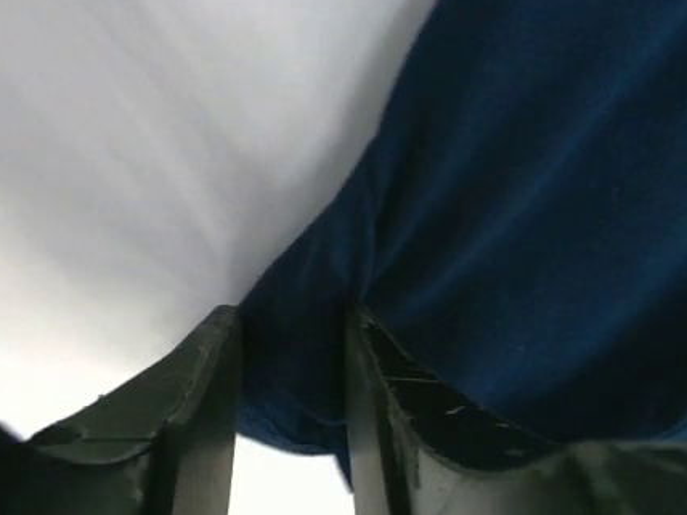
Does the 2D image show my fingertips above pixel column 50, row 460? Yes
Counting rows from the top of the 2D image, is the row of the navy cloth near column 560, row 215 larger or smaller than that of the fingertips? Smaller
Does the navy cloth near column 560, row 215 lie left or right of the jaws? Right
